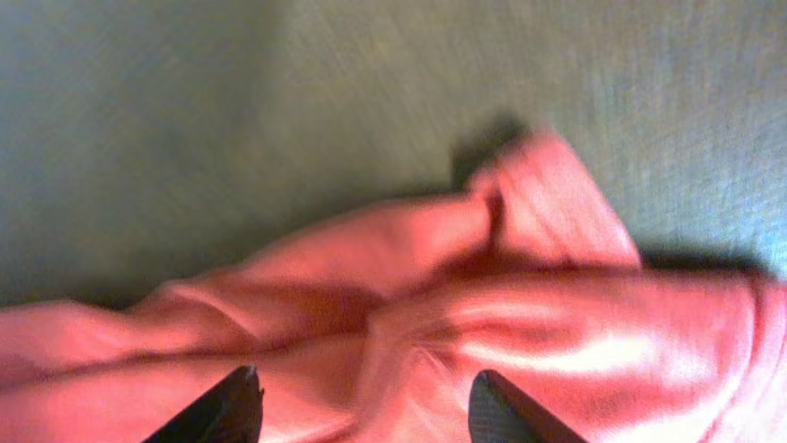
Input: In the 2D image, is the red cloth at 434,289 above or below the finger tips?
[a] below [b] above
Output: b
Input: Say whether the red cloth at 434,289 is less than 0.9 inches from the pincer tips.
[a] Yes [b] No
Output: b
